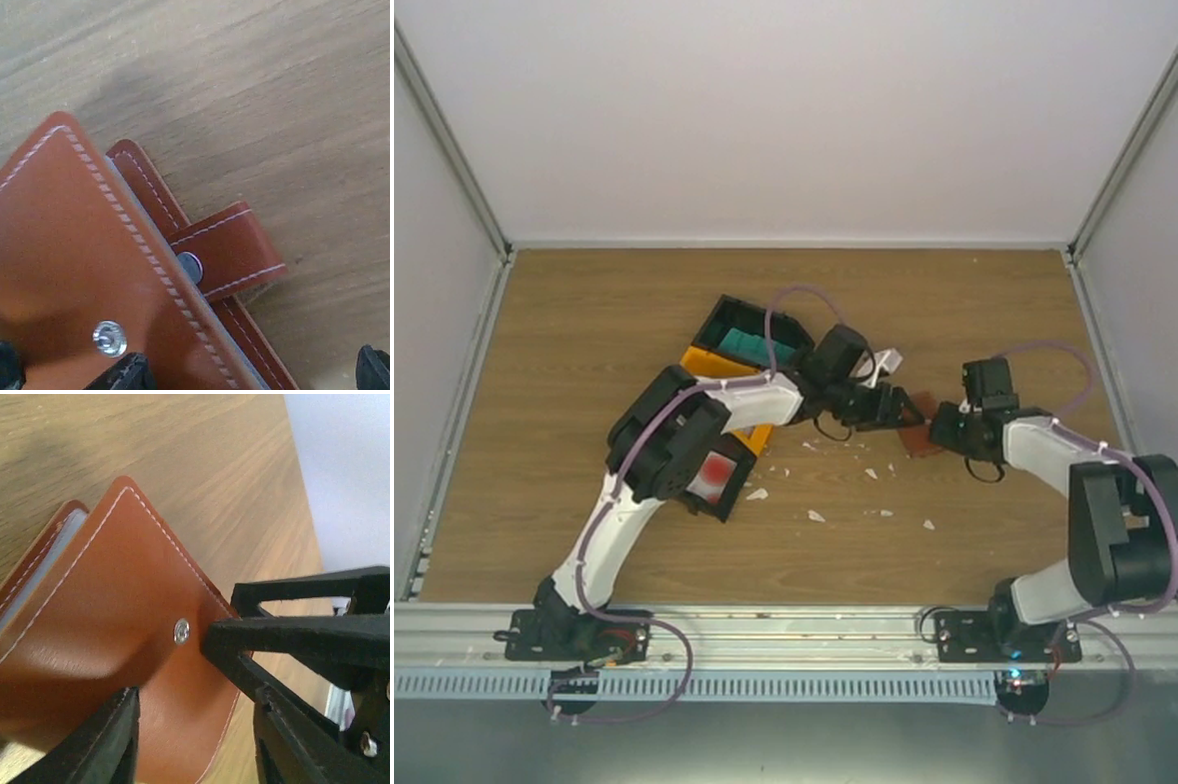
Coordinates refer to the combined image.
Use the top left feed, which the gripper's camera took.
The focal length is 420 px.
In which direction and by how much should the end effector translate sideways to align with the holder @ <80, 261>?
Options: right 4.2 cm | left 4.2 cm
left 4.2 cm
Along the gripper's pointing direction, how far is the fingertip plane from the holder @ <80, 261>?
1.6 cm
